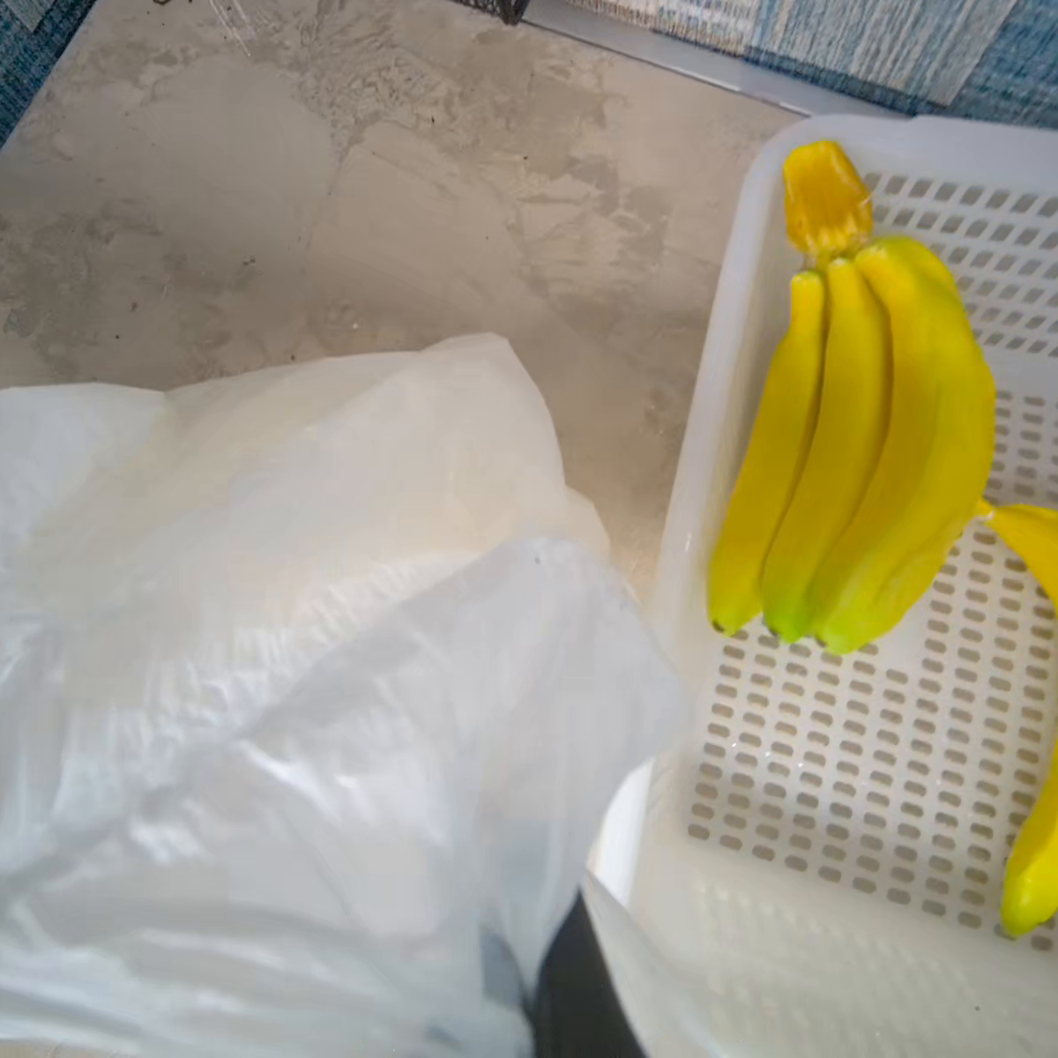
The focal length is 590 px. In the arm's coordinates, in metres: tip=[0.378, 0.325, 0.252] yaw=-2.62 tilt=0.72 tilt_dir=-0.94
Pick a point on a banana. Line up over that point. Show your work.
Banana: at (781, 431)
Going straight down, the gripper lands at: (532, 863)
Gap right in the image ≈ 0.095 m
Gap up in the image ≈ 0.129 m
Image right, in the arm's axes = (cos(yaw), sin(yaw)) = (cos(-2.62), sin(-2.62)) = (-0.867, -0.498)
Image up, in the arm's axes = (-sin(yaw), cos(yaw)) = (0.498, -0.867)
Move = gap right × image right + gap up × image up = 0.095 × (-0.867, -0.498) + 0.129 × (0.498, -0.867) = (-0.018, -0.159) m
Target = tip + move = (0.378, 0.325) + (-0.018, -0.159) = (0.360, 0.166) m
Distance to move = √((-0.018)² + (-0.159)²) = 0.160 m
Lined up already (within 0.02 m)? 0.160 ≥ 0.02, so no
